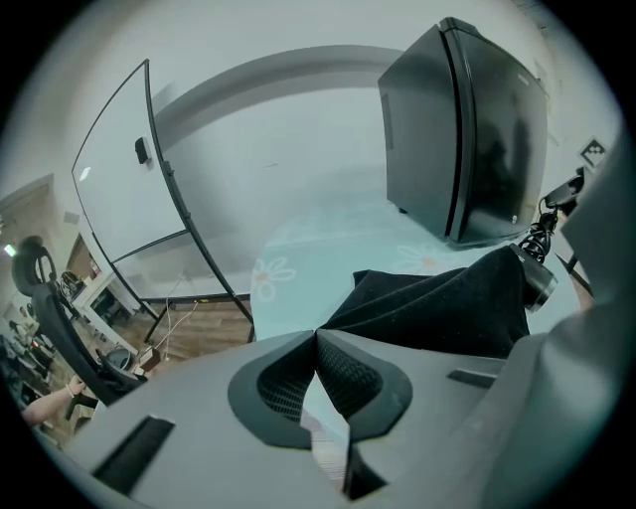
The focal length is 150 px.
Q: please estimate depth for pixel (433, 170)
A. 26.8 cm
B. 38.8 cm
A: A
Q: please estimate depth for pixel (257, 219)
A. 476.1 cm
B. 267.3 cm
C. 84.3 cm
D. 150.1 cm
A: C
Q: please estimate depth for pixel (300, 323)
A. 30.6 cm
B. 15.2 cm
C. 21.6 cm
A: C
Q: please estimate depth for pixel (292, 182)
A. 16.7 cm
B. 35.0 cm
C. 73.6 cm
D. 154.6 cm
A: C
Q: please estimate depth for pixel (258, 292)
A. 15.5 cm
B. 28.2 cm
A: B
Q: please estimate depth for pixel (258, 165)
A. 68.4 cm
B. 39.4 cm
C. 118.8 cm
A: A
Q: In the actual world, pixel (257, 219) is how far from pixel (292, 182)?
A. 51.4 cm
B. 17.5 cm
C. 10.2 cm
D. 30.0 cm
A: D
